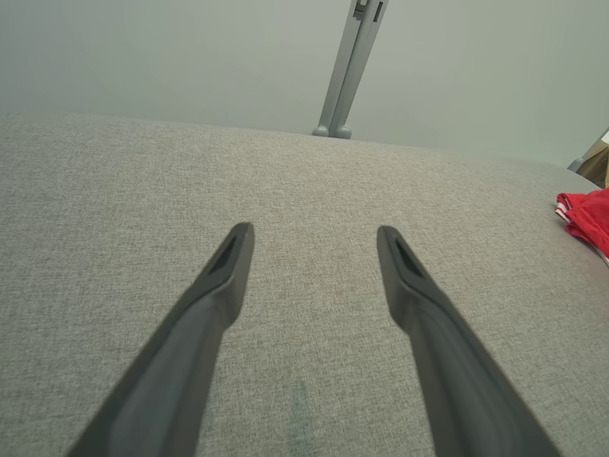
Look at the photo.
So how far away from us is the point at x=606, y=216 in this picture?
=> 30.7 centimeters
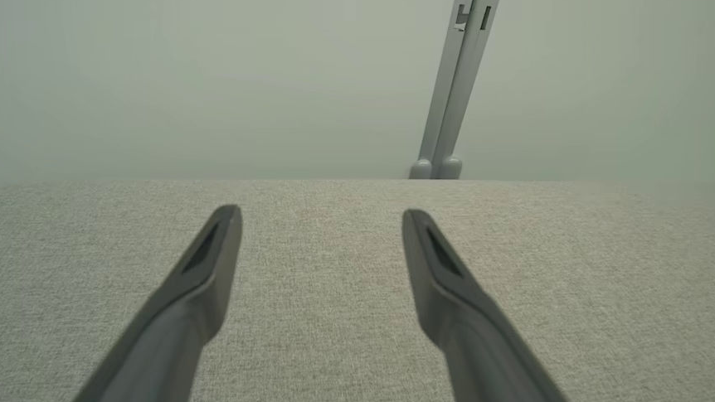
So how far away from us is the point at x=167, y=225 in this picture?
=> 26.7 centimeters
